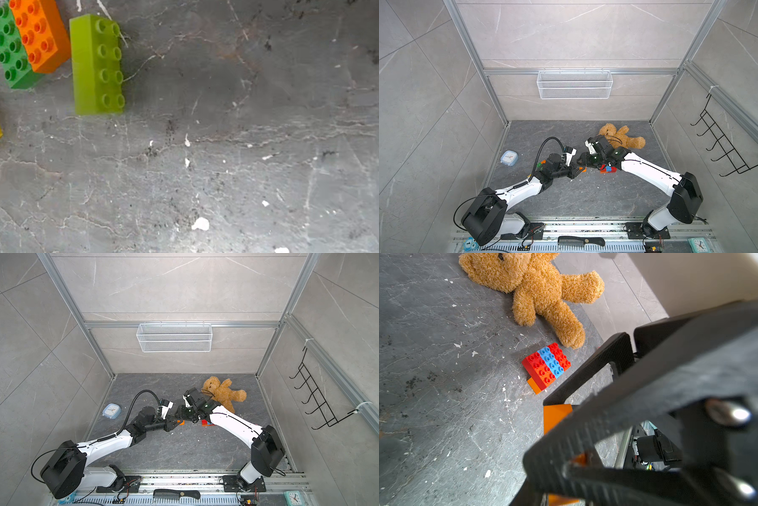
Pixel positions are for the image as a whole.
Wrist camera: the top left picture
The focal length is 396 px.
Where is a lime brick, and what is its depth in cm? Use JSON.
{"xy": [97, 66], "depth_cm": 27.1}
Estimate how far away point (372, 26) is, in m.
0.203
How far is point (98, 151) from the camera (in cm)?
30.7
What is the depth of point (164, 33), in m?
0.271
